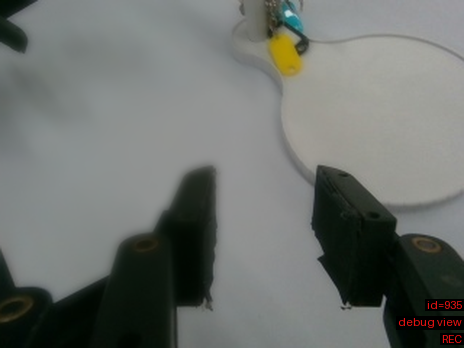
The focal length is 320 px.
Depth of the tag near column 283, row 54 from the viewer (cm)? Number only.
29.3
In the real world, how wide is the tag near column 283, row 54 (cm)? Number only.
2.3
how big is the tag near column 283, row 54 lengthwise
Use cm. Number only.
4.1
